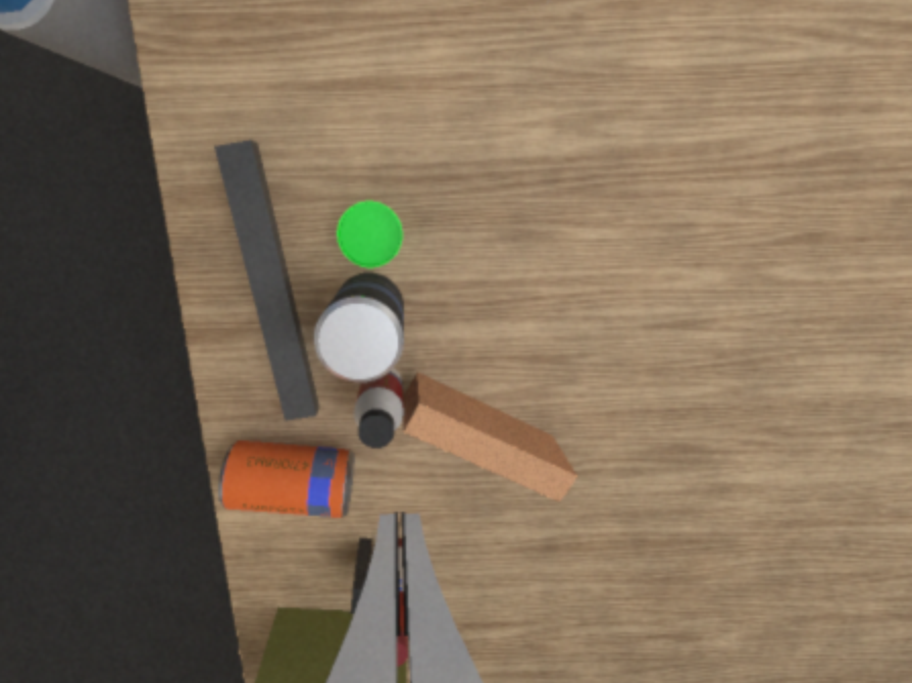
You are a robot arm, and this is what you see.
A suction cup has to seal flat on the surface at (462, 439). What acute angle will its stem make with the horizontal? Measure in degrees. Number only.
89
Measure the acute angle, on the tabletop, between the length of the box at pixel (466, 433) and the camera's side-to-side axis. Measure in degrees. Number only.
28
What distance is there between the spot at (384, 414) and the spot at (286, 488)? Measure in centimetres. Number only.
14
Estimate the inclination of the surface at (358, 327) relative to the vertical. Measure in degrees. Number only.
90
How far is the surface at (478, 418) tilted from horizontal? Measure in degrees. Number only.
89
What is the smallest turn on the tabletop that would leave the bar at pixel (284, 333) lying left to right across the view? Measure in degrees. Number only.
82
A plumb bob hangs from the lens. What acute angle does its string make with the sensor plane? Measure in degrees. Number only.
72
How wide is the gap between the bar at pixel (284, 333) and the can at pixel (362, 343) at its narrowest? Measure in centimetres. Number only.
4
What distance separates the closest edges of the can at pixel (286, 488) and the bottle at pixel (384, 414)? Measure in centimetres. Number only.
5
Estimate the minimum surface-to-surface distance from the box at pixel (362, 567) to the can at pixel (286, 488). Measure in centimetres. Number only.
6
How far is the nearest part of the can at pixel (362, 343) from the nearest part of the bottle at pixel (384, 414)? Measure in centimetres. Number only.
3
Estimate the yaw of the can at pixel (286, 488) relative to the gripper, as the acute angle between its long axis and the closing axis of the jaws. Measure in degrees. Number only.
7
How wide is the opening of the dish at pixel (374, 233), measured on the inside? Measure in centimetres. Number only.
6
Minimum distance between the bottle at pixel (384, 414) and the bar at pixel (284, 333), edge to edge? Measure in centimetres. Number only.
5
